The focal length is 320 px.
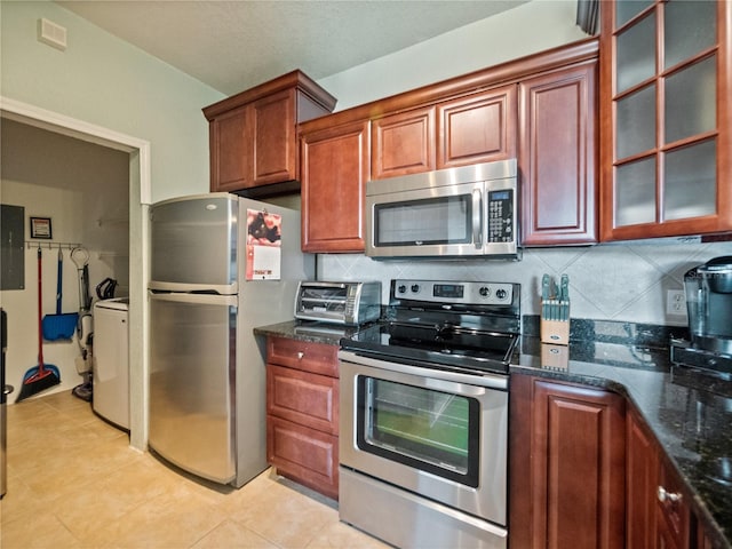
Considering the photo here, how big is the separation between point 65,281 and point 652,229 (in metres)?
4.70

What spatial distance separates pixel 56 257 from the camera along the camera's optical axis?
3.27 m

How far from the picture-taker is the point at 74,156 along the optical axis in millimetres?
3299

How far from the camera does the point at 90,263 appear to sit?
3.51 meters

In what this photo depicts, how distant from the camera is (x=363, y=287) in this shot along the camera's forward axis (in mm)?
1909

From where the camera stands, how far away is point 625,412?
40.3 inches

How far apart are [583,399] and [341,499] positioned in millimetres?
1207

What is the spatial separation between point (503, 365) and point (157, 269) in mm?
2044

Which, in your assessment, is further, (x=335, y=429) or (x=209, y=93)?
(x=209, y=93)

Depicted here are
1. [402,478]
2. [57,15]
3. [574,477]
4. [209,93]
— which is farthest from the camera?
[209,93]

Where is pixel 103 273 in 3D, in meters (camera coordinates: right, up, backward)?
(-2.98, 0.01, -3.64)

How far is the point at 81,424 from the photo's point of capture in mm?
2543

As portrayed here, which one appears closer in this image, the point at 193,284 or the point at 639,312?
the point at 639,312

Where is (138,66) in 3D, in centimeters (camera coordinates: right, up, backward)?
(-149, 137, -211)

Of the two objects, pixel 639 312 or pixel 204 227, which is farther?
pixel 204 227

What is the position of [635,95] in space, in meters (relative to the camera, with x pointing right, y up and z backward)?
(1.01, 0.67, -1.20)

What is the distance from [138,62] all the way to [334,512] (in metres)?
2.99

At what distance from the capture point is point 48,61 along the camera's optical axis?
1.72 m

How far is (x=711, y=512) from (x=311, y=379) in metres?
1.49

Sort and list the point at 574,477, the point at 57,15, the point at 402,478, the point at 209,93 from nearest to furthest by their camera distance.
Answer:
the point at 574,477 < the point at 402,478 < the point at 57,15 < the point at 209,93

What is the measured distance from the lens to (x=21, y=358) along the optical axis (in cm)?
303

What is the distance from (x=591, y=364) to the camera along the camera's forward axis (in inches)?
46.9

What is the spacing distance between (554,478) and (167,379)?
82.1 inches
